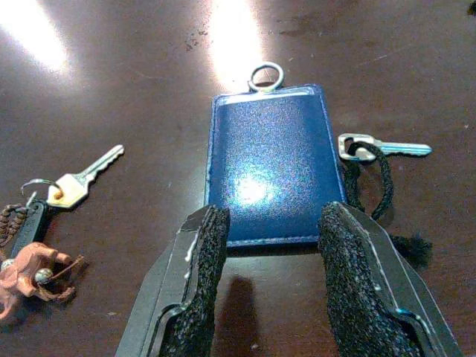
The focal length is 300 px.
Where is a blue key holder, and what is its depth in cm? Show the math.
Position in the image: (268, 164)
Edge pixels: (208, 157), (334, 149)
Size in pixels = sqrt((334 - 208)^2 + (157 - 149)^2) = 126 px
Actual size: about 6.7 cm
Distance = focal length * actual size / size in pixels = 300 * 6.7 / 126 = 16.0 cm
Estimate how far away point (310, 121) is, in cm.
16.7
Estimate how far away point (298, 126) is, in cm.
16.7
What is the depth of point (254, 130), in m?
0.171
